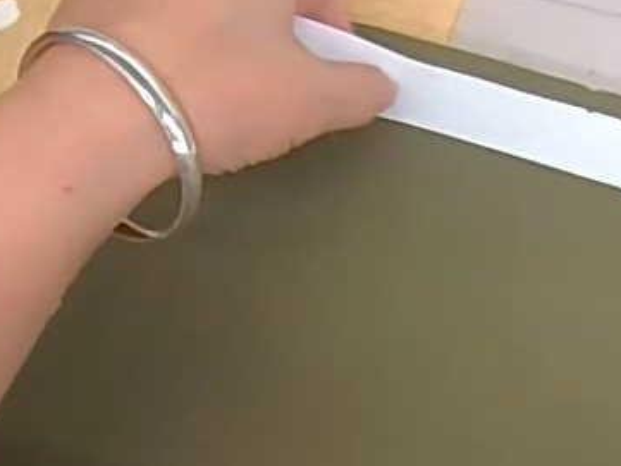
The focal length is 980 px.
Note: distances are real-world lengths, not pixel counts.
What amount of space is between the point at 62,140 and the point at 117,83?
20 mm

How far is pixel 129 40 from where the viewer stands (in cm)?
25.3

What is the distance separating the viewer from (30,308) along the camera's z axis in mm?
251

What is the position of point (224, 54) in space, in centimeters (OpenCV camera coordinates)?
(-2.1, -4.5, 25.2)

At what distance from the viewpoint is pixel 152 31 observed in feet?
0.830

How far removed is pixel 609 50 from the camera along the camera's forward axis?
33.3 centimetres

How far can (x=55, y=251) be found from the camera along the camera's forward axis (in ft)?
0.807

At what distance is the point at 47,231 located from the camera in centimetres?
23.9

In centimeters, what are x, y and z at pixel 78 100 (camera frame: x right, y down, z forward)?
(-5.4, -3.1, 24.3)

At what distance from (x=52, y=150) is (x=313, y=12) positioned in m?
0.109

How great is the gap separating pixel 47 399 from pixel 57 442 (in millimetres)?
12

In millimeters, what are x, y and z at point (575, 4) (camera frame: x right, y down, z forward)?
(94, -82, 339)

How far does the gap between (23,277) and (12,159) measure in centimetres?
2.8

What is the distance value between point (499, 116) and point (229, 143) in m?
0.104

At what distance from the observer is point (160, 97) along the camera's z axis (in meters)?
0.249

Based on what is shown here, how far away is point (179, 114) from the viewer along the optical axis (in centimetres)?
25.0

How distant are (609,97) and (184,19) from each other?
5.82 inches

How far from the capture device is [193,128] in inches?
9.93
